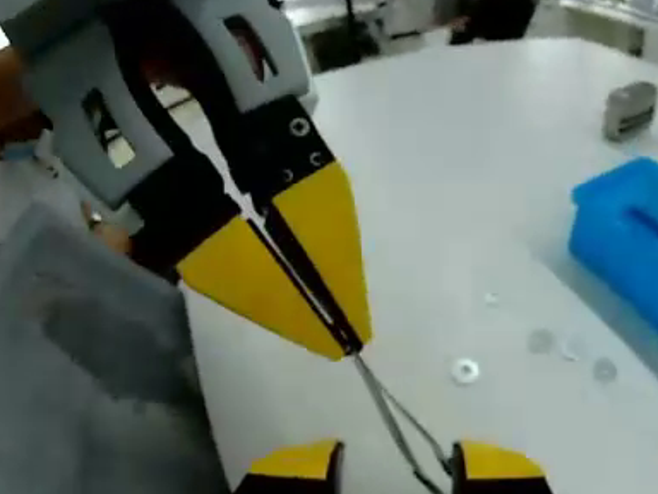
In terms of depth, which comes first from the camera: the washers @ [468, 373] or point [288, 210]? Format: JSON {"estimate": "point [288, 210]"}
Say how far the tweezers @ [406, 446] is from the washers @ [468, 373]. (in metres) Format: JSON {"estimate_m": 0.057}
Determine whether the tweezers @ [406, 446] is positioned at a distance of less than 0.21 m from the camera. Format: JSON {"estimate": true}
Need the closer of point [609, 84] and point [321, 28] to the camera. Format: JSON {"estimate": "point [609, 84]"}
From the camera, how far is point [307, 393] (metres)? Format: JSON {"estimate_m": 0.206}
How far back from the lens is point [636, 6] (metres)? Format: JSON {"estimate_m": 2.823}
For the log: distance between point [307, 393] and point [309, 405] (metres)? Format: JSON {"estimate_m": 0.008}
